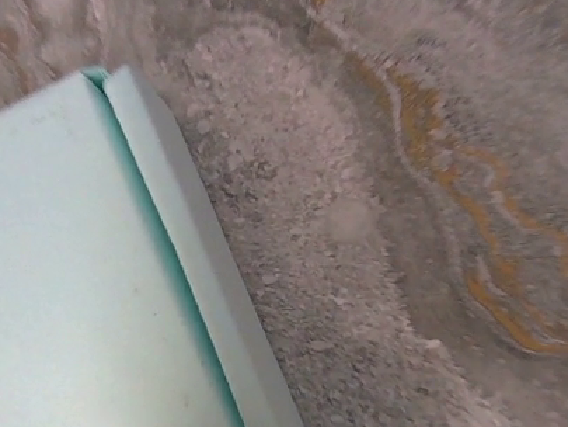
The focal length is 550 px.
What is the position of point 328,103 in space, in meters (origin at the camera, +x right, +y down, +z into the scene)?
(0.012, -0.029, 0.150)

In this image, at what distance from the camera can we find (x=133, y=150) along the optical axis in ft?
0.375

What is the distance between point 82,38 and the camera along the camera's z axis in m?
0.161

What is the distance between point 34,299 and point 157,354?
29 mm

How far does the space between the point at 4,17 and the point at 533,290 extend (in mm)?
167

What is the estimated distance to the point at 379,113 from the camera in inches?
5.81

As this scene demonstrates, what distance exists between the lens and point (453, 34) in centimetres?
14.6

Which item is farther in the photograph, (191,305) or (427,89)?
(427,89)

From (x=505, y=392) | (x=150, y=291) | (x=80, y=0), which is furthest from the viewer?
(x=80, y=0)

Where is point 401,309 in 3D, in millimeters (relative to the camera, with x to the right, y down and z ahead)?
(31, 26, 144)

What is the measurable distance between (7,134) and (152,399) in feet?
0.207

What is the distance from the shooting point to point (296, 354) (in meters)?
0.148

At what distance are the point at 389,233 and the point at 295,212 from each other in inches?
1.02

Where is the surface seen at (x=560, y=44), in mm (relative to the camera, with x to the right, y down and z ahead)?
(71, -43, 142)

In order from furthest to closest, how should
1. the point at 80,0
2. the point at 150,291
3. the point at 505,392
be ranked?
the point at 80,0
the point at 505,392
the point at 150,291

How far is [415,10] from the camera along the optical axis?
0.484 ft

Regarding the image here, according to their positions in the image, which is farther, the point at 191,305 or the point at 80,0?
the point at 80,0

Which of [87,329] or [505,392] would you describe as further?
[505,392]

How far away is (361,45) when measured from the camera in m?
0.149

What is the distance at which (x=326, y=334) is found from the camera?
0.147 meters

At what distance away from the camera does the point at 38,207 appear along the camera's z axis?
114 mm

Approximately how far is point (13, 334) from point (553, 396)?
5.16 inches

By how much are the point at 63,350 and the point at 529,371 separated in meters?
0.114
